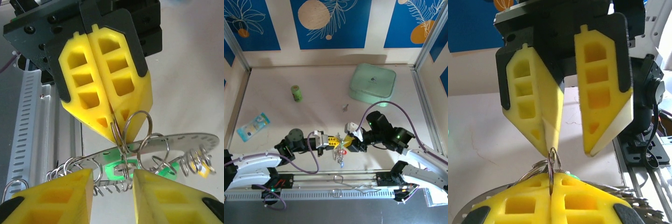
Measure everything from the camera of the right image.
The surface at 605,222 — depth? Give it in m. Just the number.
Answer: 0.059
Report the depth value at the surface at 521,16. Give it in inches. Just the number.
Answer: 4.7
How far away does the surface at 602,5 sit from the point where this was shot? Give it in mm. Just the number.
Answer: 102
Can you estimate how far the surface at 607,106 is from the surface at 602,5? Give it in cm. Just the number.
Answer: 5.3
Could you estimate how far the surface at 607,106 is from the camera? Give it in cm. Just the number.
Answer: 9.6
